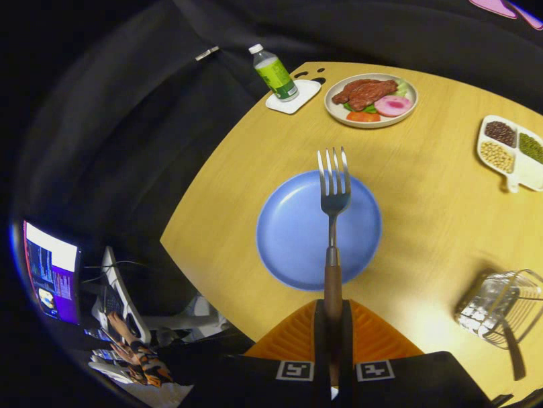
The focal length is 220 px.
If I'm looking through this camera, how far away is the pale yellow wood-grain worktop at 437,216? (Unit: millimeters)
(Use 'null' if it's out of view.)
around 247 millimetres
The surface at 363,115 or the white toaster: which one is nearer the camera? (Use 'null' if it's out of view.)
null
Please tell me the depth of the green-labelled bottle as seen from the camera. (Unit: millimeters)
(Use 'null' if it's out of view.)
around 442 millimetres
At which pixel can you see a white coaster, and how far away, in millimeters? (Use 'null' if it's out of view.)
297,98, 525 millimetres
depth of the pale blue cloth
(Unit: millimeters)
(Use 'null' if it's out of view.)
null
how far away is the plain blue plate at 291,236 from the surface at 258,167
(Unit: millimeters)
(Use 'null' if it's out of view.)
around 199 millimetres
